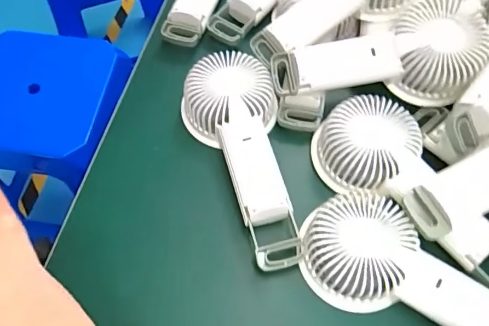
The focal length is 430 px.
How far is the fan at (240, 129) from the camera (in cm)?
36.7
